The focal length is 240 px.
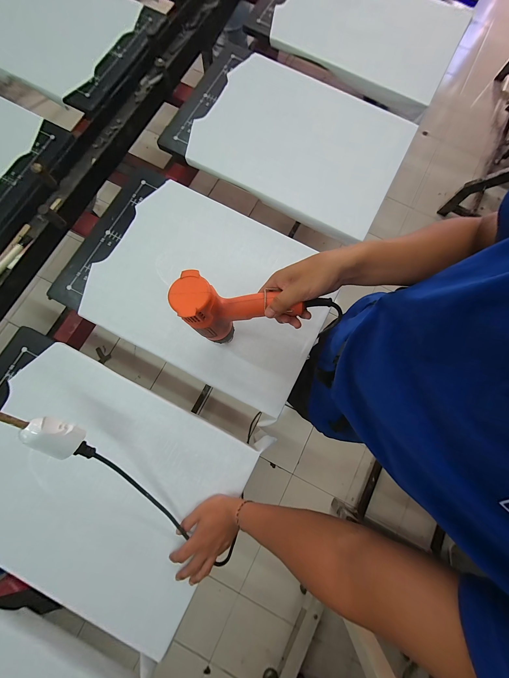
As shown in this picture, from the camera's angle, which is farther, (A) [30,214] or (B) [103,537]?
(A) [30,214]

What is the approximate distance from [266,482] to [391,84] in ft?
6.72

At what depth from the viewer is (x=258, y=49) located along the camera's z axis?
734mm

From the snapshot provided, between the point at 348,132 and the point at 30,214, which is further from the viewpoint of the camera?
the point at 348,132

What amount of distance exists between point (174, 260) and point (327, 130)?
0.60m

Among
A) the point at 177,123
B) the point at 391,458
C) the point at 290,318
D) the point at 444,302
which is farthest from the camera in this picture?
the point at 177,123

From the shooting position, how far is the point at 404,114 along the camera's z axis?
2.393 ft

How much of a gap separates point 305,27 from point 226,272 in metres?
1.13

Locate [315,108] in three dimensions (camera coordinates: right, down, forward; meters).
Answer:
(0.174, -0.662, 0.683)

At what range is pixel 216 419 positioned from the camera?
1345mm

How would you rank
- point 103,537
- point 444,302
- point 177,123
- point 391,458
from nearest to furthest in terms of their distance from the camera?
point 444,302 < point 391,458 < point 103,537 < point 177,123

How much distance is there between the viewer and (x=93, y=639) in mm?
499

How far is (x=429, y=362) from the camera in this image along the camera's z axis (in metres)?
0.26

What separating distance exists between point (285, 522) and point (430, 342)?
0.32 m

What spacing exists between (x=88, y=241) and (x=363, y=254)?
2.037 ft

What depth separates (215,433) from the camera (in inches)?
19.78

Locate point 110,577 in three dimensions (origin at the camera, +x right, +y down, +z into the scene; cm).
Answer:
(-26.9, 44.6, 44.6)

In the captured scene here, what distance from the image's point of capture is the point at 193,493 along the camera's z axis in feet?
1.60

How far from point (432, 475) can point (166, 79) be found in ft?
3.28

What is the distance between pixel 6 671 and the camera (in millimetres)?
552

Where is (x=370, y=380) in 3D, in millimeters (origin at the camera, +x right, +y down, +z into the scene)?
(161, 58, 332)

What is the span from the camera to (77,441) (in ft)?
1.08

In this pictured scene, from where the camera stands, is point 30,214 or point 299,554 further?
point 30,214
